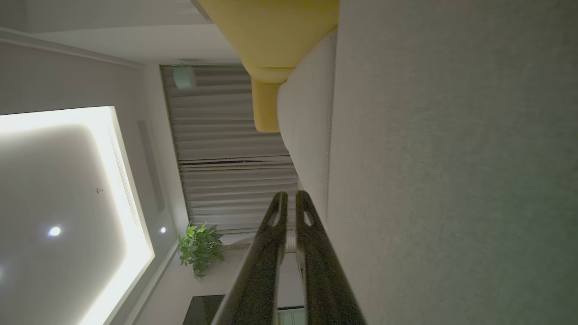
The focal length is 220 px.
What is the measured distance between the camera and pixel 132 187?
278.6 cm

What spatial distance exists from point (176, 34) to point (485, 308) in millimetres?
2221

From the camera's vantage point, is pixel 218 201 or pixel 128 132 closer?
pixel 128 132

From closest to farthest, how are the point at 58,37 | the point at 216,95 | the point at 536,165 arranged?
the point at 536,165 → the point at 58,37 → the point at 216,95

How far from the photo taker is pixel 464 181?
0.123 metres

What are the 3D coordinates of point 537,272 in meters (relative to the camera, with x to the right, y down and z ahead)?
(0.107, 0.040, 0.090)

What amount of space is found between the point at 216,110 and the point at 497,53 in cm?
374.4

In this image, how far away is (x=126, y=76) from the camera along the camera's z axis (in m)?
2.877

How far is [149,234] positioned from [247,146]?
6.636ft

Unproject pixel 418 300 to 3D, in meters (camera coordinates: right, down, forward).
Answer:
(0.097, 0.090, 0.164)

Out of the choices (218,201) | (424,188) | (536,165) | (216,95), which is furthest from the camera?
(218,201)

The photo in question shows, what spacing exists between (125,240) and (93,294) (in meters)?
0.763

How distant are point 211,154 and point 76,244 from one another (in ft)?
7.015

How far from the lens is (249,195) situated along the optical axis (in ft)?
13.216

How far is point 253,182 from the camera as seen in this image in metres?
3.947

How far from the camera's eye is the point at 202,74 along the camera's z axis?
10.801 ft

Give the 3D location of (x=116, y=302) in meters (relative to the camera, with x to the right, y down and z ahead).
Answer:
(-1.799, 1.264, 2.242)

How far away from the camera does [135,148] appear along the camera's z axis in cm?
306.7

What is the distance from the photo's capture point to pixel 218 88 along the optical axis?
11.061 ft

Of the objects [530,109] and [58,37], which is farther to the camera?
[58,37]

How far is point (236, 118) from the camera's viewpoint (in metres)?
3.536

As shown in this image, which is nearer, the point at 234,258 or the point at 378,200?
the point at 378,200

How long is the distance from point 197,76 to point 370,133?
371.7cm
